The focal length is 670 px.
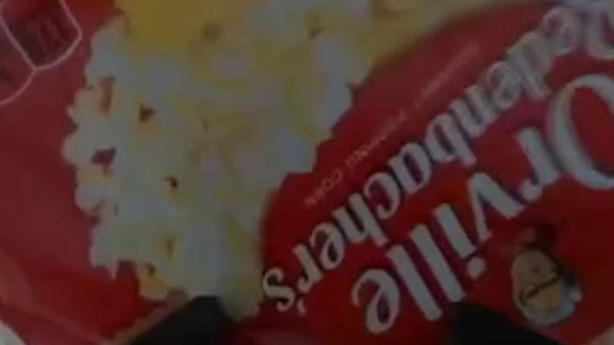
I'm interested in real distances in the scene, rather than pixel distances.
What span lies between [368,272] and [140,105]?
46 millimetres

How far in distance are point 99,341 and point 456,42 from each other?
77 millimetres

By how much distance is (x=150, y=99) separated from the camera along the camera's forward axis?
0.360ft

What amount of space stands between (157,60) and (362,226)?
43 mm

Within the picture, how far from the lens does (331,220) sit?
0.108 meters

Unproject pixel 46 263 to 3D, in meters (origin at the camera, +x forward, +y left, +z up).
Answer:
(0.113, 0.045, -0.016)

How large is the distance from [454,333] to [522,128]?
0.034 meters

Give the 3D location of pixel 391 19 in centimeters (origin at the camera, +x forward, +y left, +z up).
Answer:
(10.8, -1.3, 2.4)

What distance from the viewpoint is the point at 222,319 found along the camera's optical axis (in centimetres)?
10.8

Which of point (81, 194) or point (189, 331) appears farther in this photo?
point (81, 194)

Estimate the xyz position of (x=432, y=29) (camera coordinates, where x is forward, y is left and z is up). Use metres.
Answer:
(0.108, -0.020, 0.022)

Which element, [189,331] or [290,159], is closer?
[189,331]

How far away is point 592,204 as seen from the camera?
4.19 inches

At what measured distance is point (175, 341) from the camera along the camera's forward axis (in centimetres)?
8.5

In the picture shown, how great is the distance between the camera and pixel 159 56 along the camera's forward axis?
11.0cm

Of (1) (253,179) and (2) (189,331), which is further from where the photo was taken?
(1) (253,179)

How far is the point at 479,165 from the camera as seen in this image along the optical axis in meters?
0.107

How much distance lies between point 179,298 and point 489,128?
5.7cm

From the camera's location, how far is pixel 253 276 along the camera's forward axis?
10.9 centimetres

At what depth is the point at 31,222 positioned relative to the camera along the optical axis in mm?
114

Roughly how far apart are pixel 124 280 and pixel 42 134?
1.14 inches
